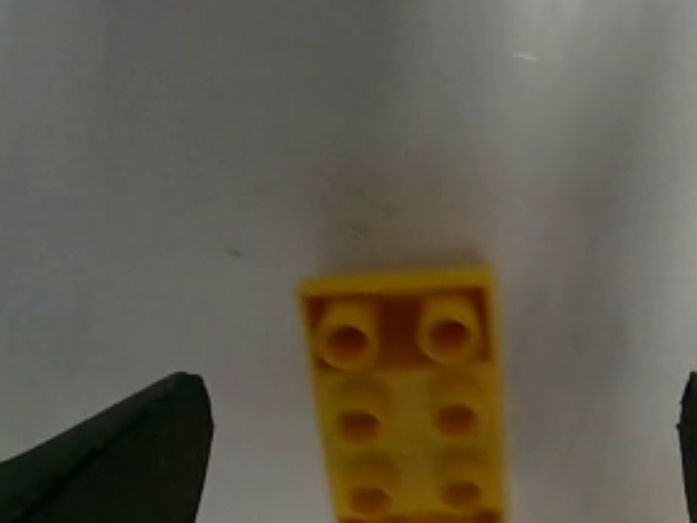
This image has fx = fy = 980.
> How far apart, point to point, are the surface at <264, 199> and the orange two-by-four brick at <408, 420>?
0.044 m.
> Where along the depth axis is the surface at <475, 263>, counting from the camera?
0.169 m.
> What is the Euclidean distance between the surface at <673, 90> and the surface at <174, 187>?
0.084 m.
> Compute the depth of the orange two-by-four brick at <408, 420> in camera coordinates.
0.161 m.
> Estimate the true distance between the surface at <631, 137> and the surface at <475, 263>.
0.035 m.
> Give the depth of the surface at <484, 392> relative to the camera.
0.158 m.
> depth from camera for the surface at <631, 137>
0.156 m.
